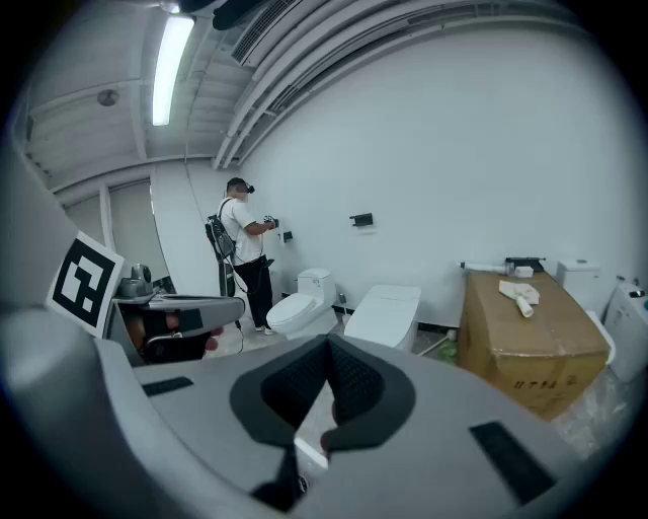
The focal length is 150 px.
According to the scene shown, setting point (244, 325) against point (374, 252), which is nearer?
point (374, 252)

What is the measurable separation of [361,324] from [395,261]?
631 mm

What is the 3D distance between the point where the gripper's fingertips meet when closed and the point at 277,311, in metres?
1.301

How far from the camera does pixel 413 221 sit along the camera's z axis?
102.8cm

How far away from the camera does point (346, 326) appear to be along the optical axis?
87.9 cm

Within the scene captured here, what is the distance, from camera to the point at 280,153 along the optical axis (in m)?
1.625

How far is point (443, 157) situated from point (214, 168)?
3.094m

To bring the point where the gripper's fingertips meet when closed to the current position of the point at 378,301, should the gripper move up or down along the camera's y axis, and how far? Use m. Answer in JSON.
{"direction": "down", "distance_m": 0.242}

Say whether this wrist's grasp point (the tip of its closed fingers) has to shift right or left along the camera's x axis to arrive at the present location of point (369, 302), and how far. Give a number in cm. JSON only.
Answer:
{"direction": "right", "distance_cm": 30.7}

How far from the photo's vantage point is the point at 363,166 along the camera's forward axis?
1.116 meters

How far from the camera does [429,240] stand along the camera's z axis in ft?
3.259

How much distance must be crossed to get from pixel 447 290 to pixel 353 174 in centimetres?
120.7

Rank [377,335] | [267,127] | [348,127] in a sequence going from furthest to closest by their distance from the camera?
1. [267,127]
2. [348,127]
3. [377,335]

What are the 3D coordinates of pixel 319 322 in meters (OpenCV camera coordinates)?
(-0.078, 0.614, 1.437)

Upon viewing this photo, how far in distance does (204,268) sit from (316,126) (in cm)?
246.9

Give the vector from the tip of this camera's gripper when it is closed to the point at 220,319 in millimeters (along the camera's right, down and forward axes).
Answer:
(-103, 8, 26)

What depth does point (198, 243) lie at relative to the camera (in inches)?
77.20

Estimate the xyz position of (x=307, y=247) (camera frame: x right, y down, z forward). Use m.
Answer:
(-0.243, -0.151, 1.827)

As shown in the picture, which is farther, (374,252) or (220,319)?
(374,252)

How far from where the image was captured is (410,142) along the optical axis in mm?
838

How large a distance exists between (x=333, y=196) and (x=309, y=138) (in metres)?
0.695

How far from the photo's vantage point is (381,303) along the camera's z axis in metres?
1.007

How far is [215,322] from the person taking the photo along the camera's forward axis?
0.127 m

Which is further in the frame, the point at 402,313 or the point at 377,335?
the point at 402,313

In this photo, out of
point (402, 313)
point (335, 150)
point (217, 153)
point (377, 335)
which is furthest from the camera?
point (217, 153)

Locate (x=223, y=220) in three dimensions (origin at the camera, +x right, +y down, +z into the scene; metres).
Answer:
(-0.997, -0.382, 1.274)

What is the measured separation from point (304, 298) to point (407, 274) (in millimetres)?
937
